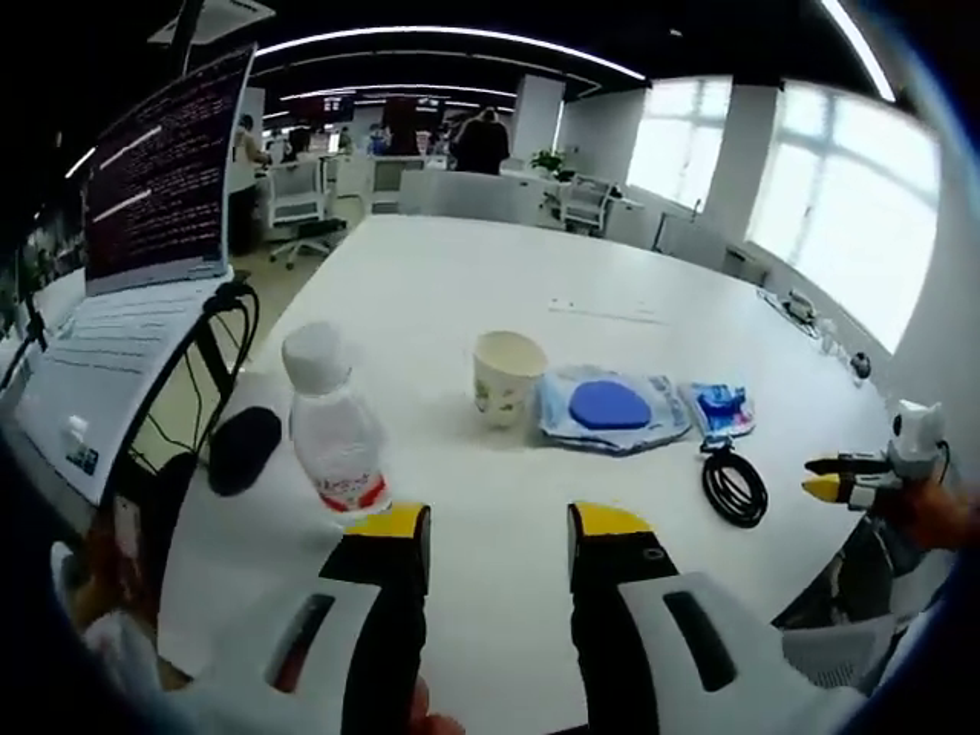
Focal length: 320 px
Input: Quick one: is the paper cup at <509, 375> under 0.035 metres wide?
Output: nope
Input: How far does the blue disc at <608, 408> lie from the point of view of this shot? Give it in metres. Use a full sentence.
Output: The estimated depth of the blue disc at <608, 408> from the camera is 0.367 metres.
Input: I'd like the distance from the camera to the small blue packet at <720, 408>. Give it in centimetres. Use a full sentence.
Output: The camera is separated from the small blue packet at <720, 408> by 38.7 centimetres.
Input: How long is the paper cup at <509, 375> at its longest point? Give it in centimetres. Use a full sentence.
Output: End to end, the paper cup at <509, 375> spans about 9.8 centimetres.
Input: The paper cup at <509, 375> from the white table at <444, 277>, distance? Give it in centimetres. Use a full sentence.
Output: Measured in 3D, the distance from the paper cup at <509, 375> to the white table at <444, 277> is 38.6 centimetres.
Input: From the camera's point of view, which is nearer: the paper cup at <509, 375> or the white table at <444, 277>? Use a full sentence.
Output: The nearer to the camera, of the paper cup at <509, 375> and the white table at <444, 277>, is the paper cup.
